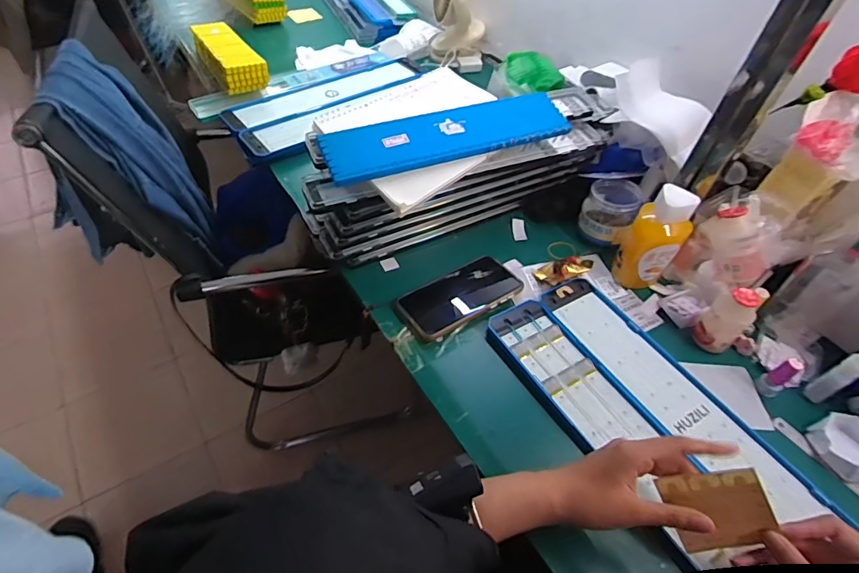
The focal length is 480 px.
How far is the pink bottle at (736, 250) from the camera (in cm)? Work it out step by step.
Opposite edges: (729, 205), (745, 287)
Real span ≈ 10.7 cm
Apparent span = √((745 − 729)² + (287 − 205)²) = 84 px
Depth = focal length × real span / apparent span = 480 × 10.7 / 84 = 61.1 cm
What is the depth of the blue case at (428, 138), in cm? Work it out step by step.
Opposite edges: (325, 162), (560, 112)
Real span ≈ 32.2 cm
Apparent span = √((560 − 325)² + (162 − 112)²) = 240 px
Depth = focal length × real span / apparent span = 480 × 32.2 / 240 = 64.4 cm
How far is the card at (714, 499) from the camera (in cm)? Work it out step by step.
Opposite edges: (663, 502), (763, 488)
Real span ≈ 8.7 cm
Apparent span = √((763 − 663)² + (502 − 488)²) = 101 px
Depth = focal length × real span / apparent span = 480 × 8.7 / 101 = 41.3 cm
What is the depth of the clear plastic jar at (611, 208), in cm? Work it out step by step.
Opposite edges: (627, 179), (588, 241)
Real span ≈ 11.1 cm
Apparent span = √((627 − 588)² + (241 − 179)²) = 73 px
Depth = focal length × real span / apparent span = 480 × 11.1 / 73 = 73.0 cm
